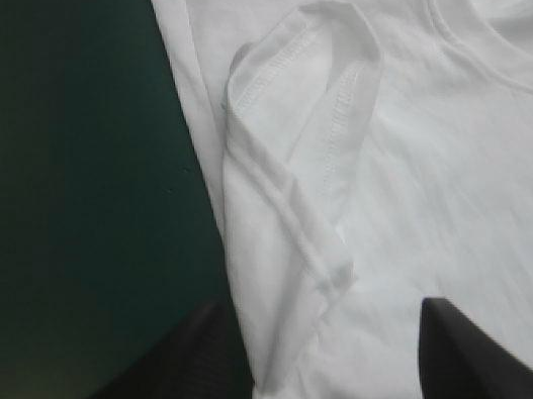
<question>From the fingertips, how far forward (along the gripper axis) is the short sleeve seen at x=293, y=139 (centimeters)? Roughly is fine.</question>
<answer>The short sleeve seen at x=293, y=139 is 17 cm ahead.</answer>
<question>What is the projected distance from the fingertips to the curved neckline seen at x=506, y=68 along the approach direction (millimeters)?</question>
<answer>Close to 214 mm.</answer>
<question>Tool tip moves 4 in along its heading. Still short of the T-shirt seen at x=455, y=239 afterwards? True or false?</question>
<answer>true</answer>
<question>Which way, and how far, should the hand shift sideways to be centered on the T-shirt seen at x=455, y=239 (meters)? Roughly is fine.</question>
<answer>Close to 0.07 m to the right.</answer>
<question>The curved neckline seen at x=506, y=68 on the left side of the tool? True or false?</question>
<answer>false</answer>
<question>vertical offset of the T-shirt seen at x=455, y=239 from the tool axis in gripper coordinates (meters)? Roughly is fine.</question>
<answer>The gripper should go 0.04 m down.</answer>
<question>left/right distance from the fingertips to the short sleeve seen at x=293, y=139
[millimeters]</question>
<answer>14 mm to the left or so.</answer>
